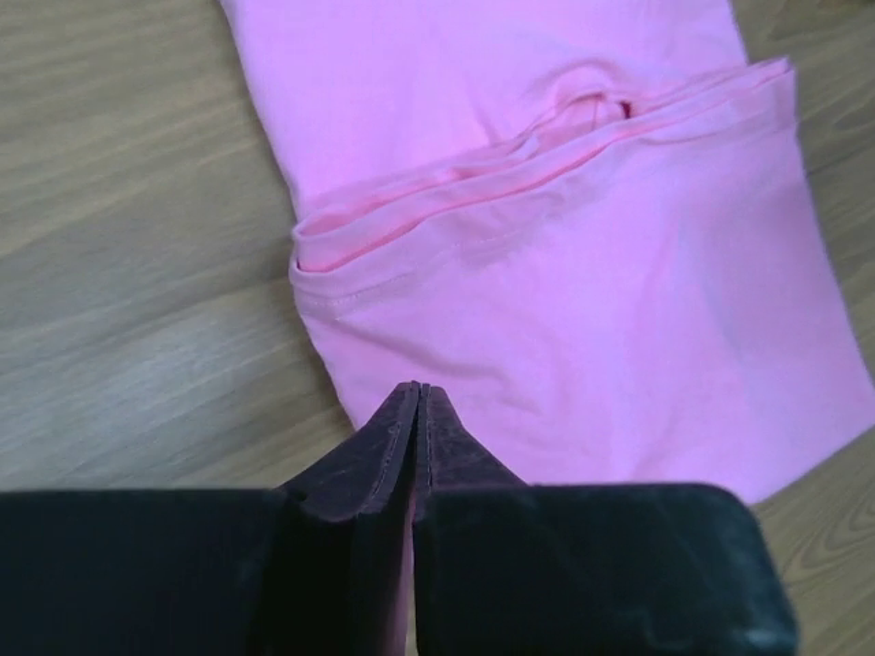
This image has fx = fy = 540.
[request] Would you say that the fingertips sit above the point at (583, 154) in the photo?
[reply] no
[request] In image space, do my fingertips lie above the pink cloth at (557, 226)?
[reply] no
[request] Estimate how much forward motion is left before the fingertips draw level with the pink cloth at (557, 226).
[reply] 101 mm
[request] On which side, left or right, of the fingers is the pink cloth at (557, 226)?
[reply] right
